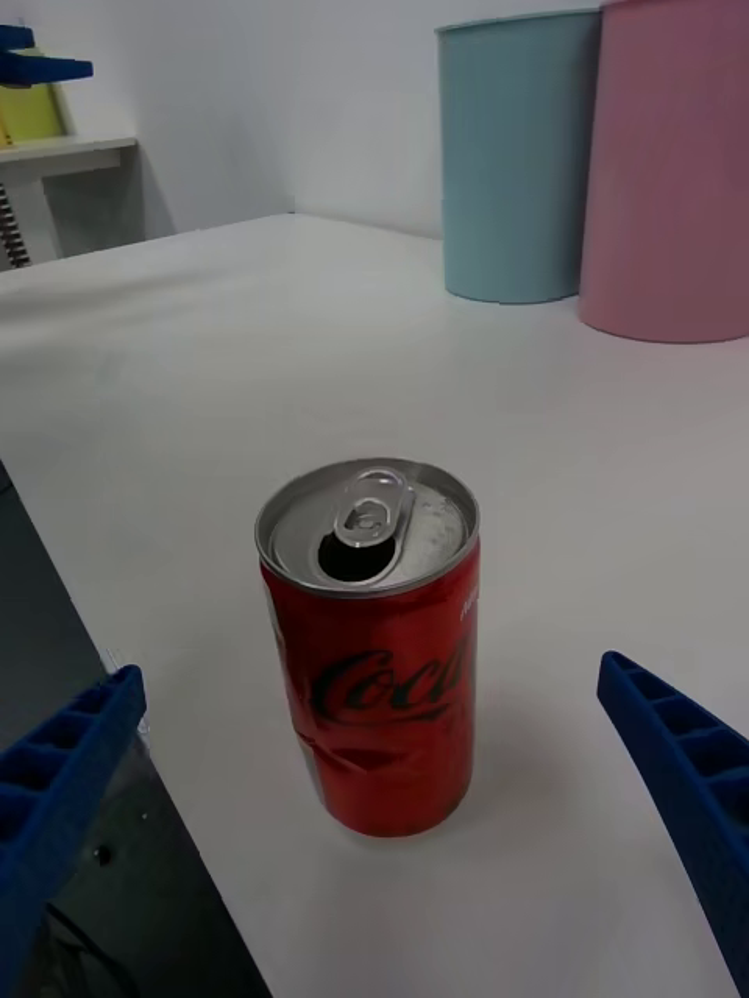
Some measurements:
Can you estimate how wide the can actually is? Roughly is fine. Around 0.05 metres
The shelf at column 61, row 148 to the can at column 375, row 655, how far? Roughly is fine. Around 1.79 metres
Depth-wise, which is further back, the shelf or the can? The shelf
